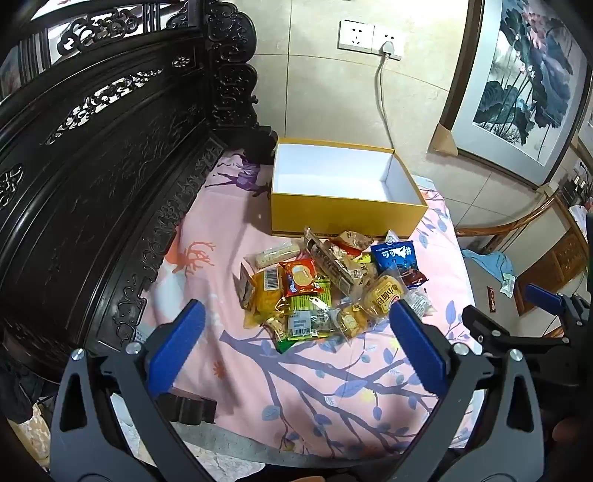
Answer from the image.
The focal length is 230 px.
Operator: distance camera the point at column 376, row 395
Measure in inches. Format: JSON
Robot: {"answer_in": 11.6}
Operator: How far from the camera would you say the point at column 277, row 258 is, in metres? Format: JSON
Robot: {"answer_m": 0.440}
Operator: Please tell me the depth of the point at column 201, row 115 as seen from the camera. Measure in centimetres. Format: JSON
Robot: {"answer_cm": 51.0}
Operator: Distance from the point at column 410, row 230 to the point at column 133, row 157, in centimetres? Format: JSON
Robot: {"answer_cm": 58.2}
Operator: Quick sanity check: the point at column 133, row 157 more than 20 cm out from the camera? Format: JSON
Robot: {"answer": true}
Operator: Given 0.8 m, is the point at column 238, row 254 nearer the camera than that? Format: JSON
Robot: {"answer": true}
